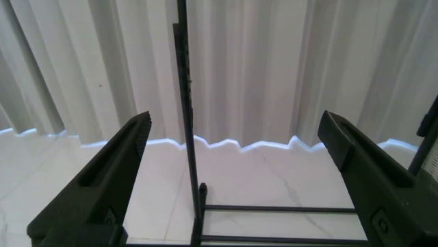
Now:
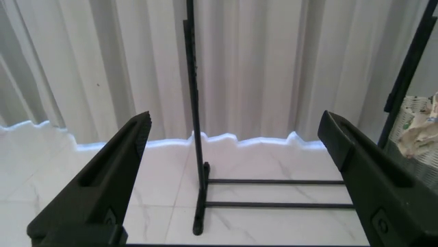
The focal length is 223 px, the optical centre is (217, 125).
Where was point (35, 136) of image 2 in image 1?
[14, 149]
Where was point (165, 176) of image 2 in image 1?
[157, 200]
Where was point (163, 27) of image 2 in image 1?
[155, 30]
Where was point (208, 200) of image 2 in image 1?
[204, 232]
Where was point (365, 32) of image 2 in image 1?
[388, 37]
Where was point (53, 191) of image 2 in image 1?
[26, 217]
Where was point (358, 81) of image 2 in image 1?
[377, 93]
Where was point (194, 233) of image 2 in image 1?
out of view
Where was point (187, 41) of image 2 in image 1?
[178, 51]
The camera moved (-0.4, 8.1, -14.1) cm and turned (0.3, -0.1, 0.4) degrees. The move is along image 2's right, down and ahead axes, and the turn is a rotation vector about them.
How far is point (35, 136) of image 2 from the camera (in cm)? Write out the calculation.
Same point in image 1: (14, 149)
Lens distortion: small
With the camera's turn undone = (14, 149) rotated by (-0.3, 0.1, -0.4) degrees = (15, 152)
Shift in x = 15 − 35 = -20 px
Pixels from centre = 15 − 217 = -202 px
Depth = (focal length × move right − pixels from centre × move ahead) ÷ shift = (223 × (-0.4) − (-202) × (-14.1)) ÷ (-20) = (-89.2 − 2848.2) ÷ (-20) = -2937.4 ÷ (-20) = 146.9 cm
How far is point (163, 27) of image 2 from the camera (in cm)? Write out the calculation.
Same point in image 1: (155, 30)
Lens distortion: small
With the camera's turn undone = (155, 30) rotated by (-0.3, 0.1, -0.4) degrees = (155, 32)
Shift in x = 155 − 163 = -8 px, too small to triangulate
Estimated depth ≈ 112.0 cm
